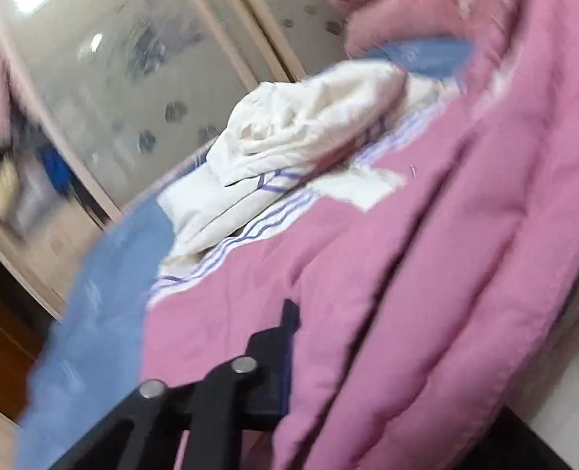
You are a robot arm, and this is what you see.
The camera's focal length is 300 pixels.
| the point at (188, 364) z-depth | 209 mm |
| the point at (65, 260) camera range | 1118 mm |
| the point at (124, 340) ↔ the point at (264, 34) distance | 1302 mm |
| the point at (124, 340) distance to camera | 296 mm |
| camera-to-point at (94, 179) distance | 1025 mm |
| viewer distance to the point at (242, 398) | 71 mm |
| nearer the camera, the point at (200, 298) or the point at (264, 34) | The point at (200, 298) |
